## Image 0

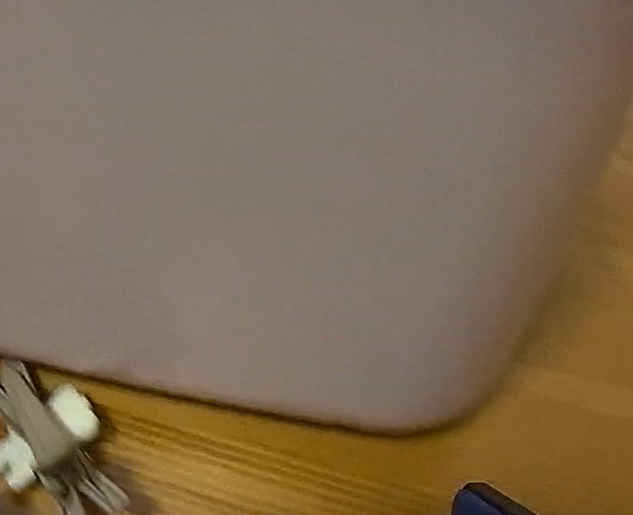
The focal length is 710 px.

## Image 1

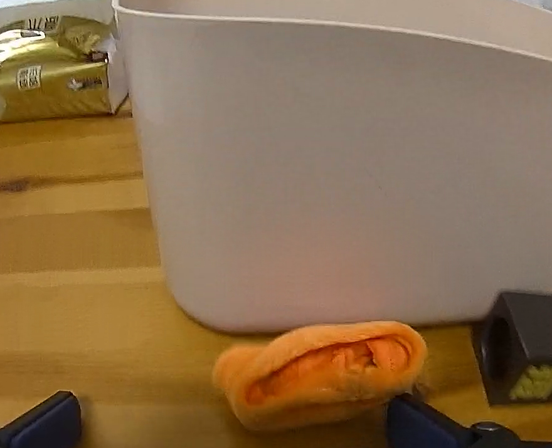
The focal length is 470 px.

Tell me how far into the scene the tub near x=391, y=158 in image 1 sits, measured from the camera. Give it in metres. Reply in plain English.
About 0.119 metres from the camera.
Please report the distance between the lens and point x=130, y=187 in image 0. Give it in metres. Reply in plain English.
Depth: 0.117 metres.
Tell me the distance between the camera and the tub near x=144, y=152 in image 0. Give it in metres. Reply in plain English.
The camera is 0.111 metres from the tub near x=144, y=152 in image 0.
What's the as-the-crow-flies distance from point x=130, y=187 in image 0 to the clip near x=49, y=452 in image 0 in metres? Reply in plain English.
Close to 0.066 metres.
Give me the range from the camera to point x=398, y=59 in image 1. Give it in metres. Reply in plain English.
Somewhere near 0.100 metres.
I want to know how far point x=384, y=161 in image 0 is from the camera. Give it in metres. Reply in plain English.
It's 0.108 metres away.
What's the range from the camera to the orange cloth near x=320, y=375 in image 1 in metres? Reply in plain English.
Around 0.134 metres.
